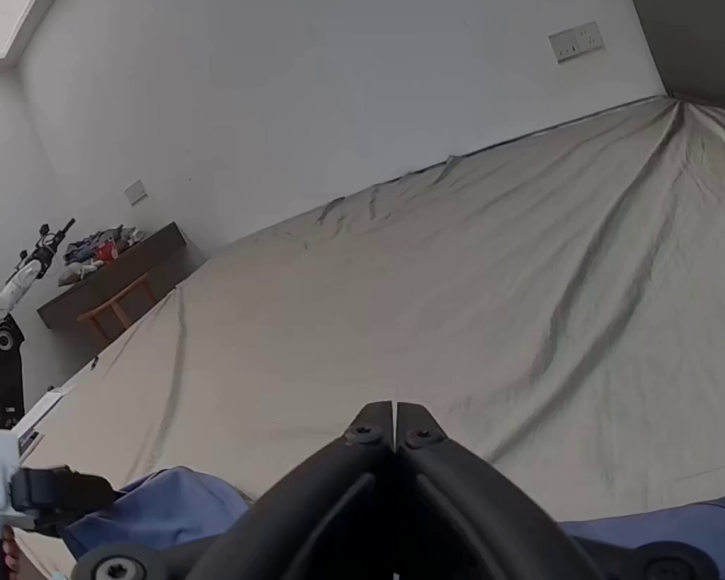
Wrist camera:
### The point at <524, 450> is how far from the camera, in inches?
The camera is 11.4 in from the point at <524, 450>.

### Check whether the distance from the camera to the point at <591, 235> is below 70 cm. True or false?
True

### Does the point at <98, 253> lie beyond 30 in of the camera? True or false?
True

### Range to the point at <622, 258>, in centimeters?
That's 41.9 cm.

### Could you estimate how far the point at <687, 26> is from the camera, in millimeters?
595 mm.

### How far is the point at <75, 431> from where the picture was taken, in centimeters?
It's roughly 72.5 cm from the lens.

